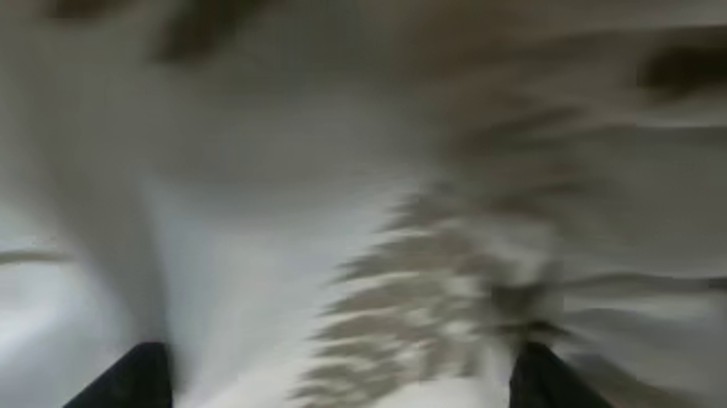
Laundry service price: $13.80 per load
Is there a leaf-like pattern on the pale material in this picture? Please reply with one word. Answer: Yes
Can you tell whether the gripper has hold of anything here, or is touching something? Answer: The dark gripper tips are right up against pale, creased material, but they are spread wide apart and don't appear to be gripping anything between them.
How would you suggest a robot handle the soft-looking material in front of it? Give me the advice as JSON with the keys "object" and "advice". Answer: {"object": "pale creased material with a printed pattern", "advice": "Pinch a raised fold gently, lift slowly, and avoid snagging or pulling hard."}
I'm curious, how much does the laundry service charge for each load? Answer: The laundry service charges $13.80 per load.
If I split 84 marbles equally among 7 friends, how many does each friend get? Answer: Each friend gets 12 marbles.
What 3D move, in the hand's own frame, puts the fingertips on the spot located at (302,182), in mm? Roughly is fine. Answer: 4 left, 30 up, 5 forward
